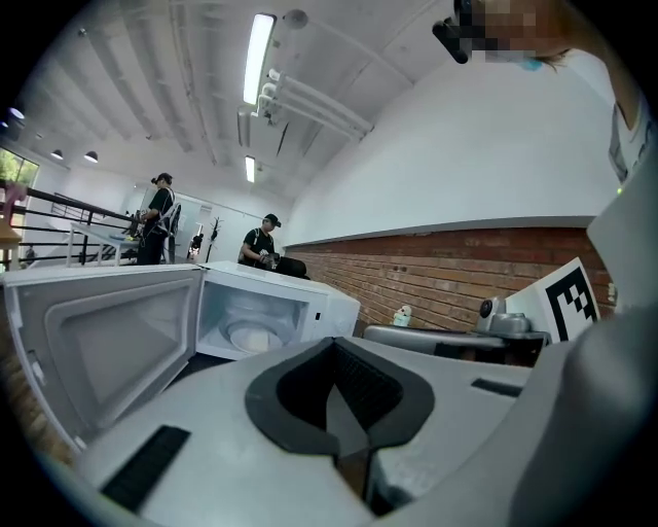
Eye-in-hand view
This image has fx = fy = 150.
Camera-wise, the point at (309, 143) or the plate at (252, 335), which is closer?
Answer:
The plate at (252, 335).
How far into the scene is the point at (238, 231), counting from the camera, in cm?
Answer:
410.3 centimetres.
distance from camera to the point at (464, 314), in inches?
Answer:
22.0 inches.
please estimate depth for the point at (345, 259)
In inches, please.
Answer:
61.9 inches.
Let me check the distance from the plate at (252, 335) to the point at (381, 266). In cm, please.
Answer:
96.1 centimetres.
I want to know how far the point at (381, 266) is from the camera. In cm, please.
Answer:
111.9 centimetres.
